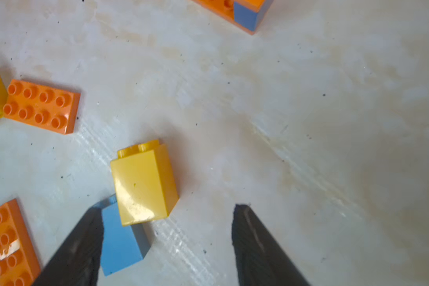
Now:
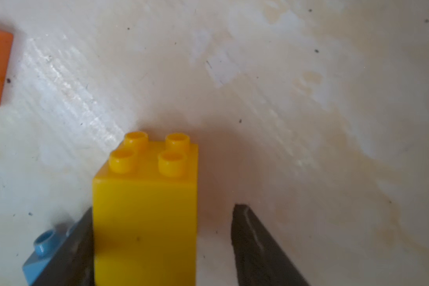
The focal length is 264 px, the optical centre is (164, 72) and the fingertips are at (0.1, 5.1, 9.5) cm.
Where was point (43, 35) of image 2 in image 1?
[95, 92]
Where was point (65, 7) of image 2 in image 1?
[105, 77]
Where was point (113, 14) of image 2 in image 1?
[128, 77]
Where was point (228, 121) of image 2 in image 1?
[190, 125]
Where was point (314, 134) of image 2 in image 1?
[235, 127]
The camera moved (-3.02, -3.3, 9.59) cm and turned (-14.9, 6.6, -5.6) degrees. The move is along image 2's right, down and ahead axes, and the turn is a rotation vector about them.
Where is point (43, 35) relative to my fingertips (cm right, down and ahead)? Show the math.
Match in image 1: (95, 92)
Lens distortion: small, but non-square pixels can throw off triangulation
Estimated depth ~ 11.1 cm
Right of the camera = (x - centre x) * depth / focal length = (43 - 164) * 11.1 / 264 = -5.1 cm
Down from the camera = (y - centre y) * depth / focal length = (35 - 72) * 11.1 / 264 = -1.6 cm
From the fingertips = (right, down, depth) - fingertips = (-5.1, -1.6, 11.1) - (0.1, 5.1, 9.5) = (-5.2, -6.7, 1.6) cm
Between the fingers? no
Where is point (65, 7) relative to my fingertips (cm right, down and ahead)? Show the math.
Match in image 1: (105, 77)
Lens distortion: small
Corrected for the turn = (105, 77) rotated by (14.9, -6.6, 5.6) degrees = (73, -2)
Disparity in y = -2 - 7 = -9 px, too small to triangulate
Estimated depth ~ 10.9 cm
Right of the camera ~ -4.1 cm
Down from the camera ~ -2.5 cm
From the fingertips = (right, down, depth) - fingertips = (-4.1, -2.5, 10.9) - (0.1, 5.1, 9.5) = (-4.2, -7.6, 1.4) cm
Between the fingers? no
